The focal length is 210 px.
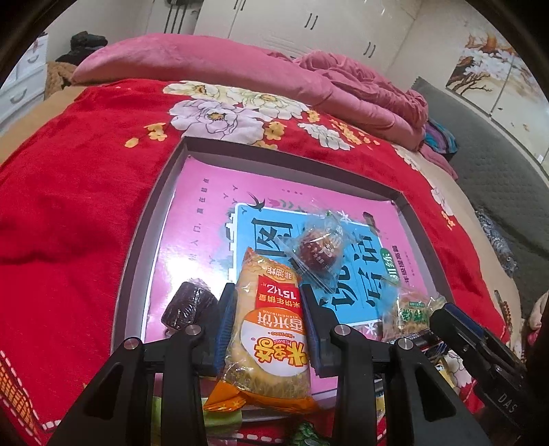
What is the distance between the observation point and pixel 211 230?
0.165 metres

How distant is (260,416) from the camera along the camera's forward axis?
0.286 ft

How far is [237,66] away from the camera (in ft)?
1.295

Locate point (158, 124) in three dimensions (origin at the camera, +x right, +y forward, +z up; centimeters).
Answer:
(-14.7, 22.1, 14.6)

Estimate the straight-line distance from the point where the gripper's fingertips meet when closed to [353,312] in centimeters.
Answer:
7.9

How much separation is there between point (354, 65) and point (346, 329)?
1018mm

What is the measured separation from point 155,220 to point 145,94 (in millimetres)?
296

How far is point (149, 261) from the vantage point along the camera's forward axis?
0.128 meters

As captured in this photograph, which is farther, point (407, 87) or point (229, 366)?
point (407, 87)

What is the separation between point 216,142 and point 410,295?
23.5cm

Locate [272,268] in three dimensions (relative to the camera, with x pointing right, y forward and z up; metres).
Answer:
(0.001, 0.119, -0.019)

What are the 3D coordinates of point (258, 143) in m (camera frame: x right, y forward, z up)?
(-0.016, 0.269, 0.124)

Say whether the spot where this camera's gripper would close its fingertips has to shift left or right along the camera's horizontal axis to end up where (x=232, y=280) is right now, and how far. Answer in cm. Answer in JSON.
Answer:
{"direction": "left", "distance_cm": 2.7}

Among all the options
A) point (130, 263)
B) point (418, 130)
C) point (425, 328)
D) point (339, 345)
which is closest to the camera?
point (339, 345)

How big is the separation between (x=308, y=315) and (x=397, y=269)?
0.560 feet

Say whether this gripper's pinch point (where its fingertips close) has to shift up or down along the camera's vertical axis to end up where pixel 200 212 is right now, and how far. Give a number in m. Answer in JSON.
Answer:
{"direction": "up", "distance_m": 0.054}

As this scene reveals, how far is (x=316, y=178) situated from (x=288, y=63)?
1.687ft

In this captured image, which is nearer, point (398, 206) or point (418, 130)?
point (398, 206)

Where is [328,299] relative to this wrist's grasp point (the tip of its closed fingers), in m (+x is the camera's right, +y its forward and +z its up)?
(0.046, 0.027, -0.016)

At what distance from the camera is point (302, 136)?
0.292 metres

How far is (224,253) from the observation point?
15.7cm

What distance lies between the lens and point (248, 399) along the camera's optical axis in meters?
0.068

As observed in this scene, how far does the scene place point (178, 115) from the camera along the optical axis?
0.247 m

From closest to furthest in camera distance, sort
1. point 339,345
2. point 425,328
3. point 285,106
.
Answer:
point 339,345
point 425,328
point 285,106

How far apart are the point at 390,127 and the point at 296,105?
46.2cm

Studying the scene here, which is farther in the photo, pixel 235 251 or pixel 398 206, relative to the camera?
pixel 398 206

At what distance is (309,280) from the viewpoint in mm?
152
